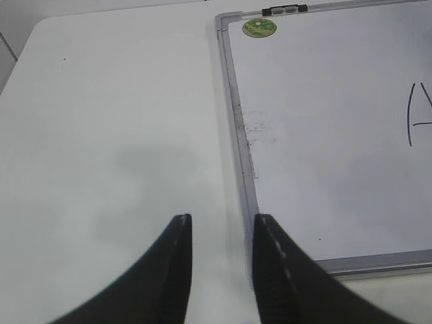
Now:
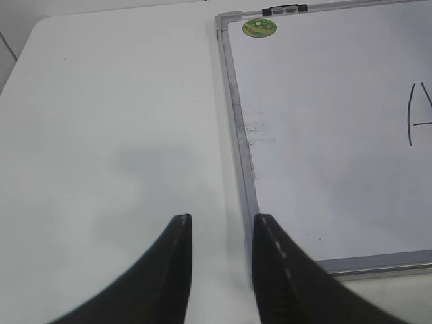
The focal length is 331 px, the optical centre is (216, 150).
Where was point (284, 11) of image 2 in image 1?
[284, 11]
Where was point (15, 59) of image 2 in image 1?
[15, 60]
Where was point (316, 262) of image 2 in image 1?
[316, 261]
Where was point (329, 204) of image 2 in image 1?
[328, 204]
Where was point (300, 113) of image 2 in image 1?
[300, 113]
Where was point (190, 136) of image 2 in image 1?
[189, 136]
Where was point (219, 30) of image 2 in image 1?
[219, 30]
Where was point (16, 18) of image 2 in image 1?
[16, 18]
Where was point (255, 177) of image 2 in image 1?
[255, 177]
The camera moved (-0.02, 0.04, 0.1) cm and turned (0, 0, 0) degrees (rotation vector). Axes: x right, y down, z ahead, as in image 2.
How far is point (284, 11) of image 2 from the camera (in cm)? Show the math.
In image 1: (284, 11)
Lens distortion: small
Without the rotation = (284, 11) rotated by (0, 0, 0) degrees = (284, 11)
Disparity in x = 284 - 284 = 0 px, too small to triangulate
Depth: about 55.3 cm
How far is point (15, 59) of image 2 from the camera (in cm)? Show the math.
In image 1: (15, 60)
Lens distortion: small
Without the rotation = (15, 60) rotated by (0, 0, 0) degrees = (15, 60)
Disparity in y = 60 - 59 = 1 px, too small to triangulate
Depth: about 60.3 cm
